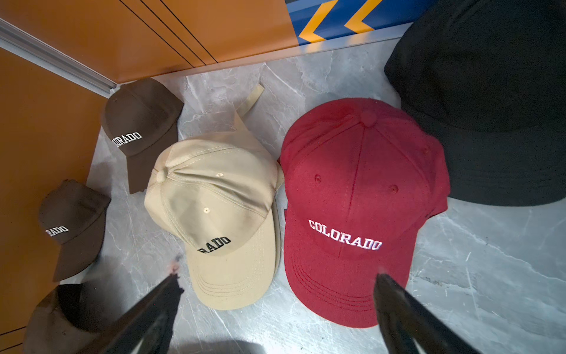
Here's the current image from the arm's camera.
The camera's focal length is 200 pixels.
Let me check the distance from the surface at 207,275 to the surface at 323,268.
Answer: About 19.4 centimeters apart.
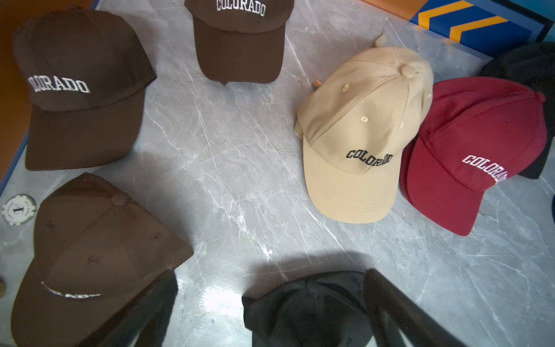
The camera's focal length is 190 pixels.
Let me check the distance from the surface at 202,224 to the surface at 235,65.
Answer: About 25.1 centimeters apart.
